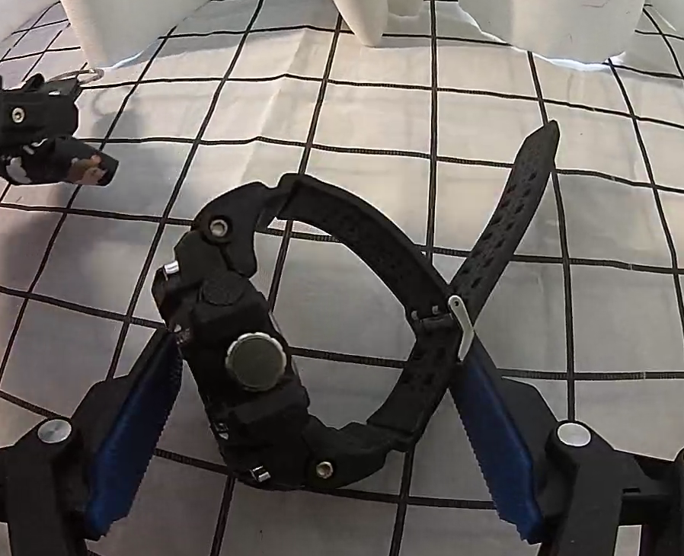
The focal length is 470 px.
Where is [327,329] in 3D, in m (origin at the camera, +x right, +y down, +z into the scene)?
(-0.004, 0.015, 0.140)

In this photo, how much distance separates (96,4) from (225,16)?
72 millimetres

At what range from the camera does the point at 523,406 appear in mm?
88

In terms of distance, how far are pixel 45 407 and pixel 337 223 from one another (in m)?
0.113

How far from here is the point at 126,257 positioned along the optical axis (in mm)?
154

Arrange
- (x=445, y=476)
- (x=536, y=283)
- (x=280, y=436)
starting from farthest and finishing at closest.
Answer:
(x=536, y=283)
(x=445, y=476)
(x=280, y=436)

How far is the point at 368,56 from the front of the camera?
19.6 centimetres

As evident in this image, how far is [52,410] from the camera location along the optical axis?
129mm

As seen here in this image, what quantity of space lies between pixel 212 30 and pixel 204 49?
0.018 meters

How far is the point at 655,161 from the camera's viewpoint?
161mm

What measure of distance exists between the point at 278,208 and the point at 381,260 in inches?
1.11

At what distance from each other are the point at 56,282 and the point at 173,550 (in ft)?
0.337

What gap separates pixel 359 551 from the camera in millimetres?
110

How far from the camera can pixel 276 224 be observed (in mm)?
157

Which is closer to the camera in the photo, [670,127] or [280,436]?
[280,436]

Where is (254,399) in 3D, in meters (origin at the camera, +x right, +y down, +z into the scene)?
(-0.018, 0.026, 0.095)

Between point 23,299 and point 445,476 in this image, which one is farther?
point 23,299

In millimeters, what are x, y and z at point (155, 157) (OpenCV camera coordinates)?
(-76, -48, 175)

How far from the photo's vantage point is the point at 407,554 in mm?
110

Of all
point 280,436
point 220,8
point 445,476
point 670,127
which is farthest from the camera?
point 220,8

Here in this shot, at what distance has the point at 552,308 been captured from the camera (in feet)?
0.452

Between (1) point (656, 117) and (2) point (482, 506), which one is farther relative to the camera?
(1) point (656, 117)

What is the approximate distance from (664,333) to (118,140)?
227mm
